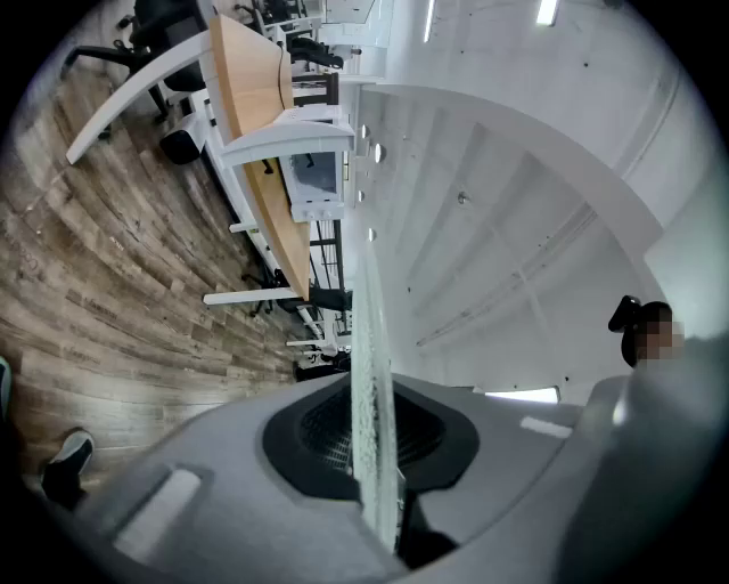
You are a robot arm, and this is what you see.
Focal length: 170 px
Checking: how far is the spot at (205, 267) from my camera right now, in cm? 100.2 centimetres
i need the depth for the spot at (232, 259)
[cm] 136.9 centimetres
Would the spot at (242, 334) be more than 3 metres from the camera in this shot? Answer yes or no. no
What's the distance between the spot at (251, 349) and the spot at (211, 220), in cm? 130.8 centimetres
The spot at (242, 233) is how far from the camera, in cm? 150.4 centimetres
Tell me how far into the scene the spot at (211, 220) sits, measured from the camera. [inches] 40.7 inches
